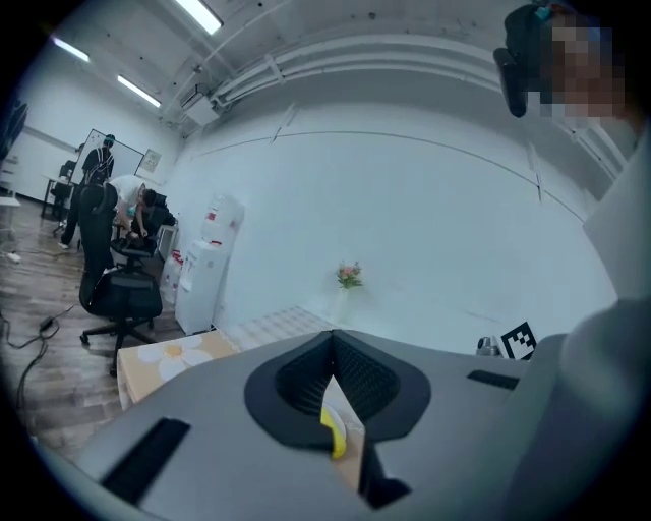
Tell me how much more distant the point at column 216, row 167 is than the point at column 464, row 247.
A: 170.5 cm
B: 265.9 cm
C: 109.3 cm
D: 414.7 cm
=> C
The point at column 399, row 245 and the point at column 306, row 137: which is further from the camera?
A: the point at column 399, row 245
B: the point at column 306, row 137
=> B
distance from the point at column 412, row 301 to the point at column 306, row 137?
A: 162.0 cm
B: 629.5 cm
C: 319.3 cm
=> A
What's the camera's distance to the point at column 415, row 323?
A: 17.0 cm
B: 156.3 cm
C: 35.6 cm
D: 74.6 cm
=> D
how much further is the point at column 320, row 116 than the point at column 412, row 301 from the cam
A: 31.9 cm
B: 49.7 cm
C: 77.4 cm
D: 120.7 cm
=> B
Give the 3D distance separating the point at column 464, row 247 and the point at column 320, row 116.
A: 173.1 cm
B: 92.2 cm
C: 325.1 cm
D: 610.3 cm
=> A
